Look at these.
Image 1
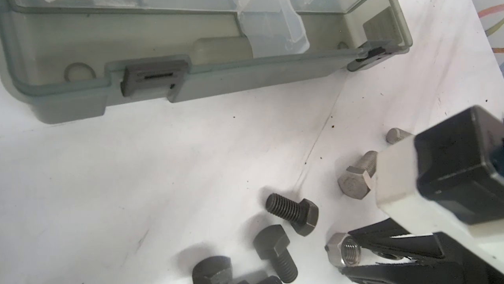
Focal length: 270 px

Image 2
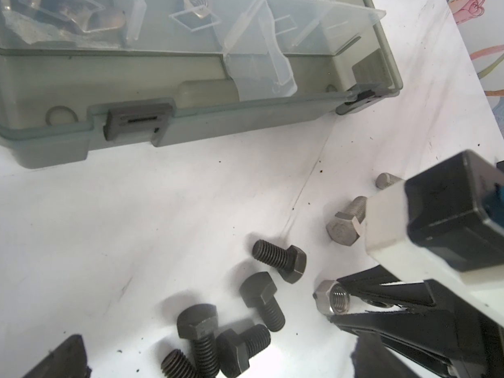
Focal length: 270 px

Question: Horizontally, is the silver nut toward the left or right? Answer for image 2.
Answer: Right.

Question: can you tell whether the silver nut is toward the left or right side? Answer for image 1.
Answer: Right.

